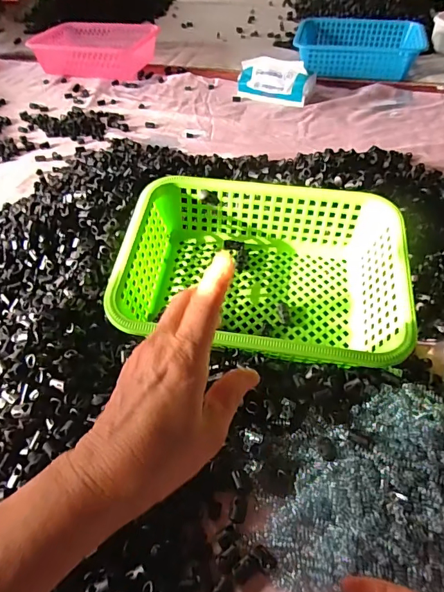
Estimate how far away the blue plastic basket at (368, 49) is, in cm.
105.5
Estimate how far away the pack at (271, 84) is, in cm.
93.5
